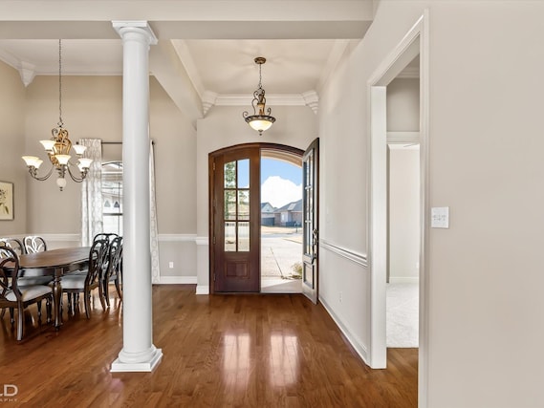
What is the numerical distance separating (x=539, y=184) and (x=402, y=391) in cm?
199

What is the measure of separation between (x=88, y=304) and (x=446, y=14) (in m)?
4.63

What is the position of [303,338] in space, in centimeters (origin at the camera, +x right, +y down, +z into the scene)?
(32, 139, 368)

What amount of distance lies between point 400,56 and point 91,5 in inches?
94.8

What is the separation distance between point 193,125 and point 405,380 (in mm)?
5000

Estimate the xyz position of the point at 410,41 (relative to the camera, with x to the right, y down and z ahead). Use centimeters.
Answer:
(83, -98, 218)

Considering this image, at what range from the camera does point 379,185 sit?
9.72ft

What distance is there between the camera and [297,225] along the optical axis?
1293 centimetres

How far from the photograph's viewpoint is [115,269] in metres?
5.07

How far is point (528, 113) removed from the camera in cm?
127

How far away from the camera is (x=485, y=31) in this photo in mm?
1505

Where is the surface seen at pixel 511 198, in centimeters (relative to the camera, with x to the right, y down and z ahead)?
(89, -2, 136)

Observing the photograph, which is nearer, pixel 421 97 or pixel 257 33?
pixel 421 97

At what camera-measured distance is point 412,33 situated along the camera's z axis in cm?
214

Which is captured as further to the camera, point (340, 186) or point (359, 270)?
point (340, 186)

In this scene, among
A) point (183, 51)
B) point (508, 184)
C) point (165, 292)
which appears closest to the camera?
point (508, 184)

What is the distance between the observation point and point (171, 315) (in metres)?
4.49

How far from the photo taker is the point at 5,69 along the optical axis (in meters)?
5.85

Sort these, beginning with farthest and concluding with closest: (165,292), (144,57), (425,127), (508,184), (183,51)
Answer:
(165,292) > (183,51) > (144,57) > (425,127) > (508,184)

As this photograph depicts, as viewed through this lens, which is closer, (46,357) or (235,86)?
(46,357)

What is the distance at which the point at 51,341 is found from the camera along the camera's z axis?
3.56 meters

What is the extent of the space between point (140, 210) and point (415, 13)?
2.39m

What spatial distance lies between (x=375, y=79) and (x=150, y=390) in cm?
293
